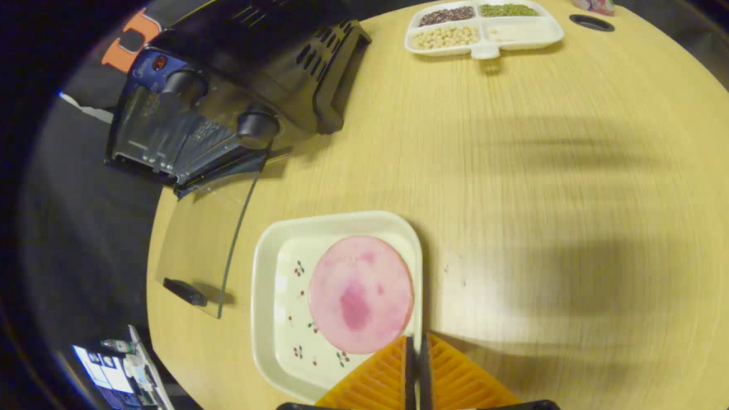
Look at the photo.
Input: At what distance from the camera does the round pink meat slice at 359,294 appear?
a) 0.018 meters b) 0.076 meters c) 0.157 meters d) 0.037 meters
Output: c)
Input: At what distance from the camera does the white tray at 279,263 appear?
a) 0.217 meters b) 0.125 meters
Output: a)
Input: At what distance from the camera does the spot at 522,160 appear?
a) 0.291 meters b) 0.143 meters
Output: b)
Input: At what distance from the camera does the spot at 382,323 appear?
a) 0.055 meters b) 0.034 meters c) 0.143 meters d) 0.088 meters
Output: c)
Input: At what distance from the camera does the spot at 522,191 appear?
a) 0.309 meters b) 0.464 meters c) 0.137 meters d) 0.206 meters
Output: c)
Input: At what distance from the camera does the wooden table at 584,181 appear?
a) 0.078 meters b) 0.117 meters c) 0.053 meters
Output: b)
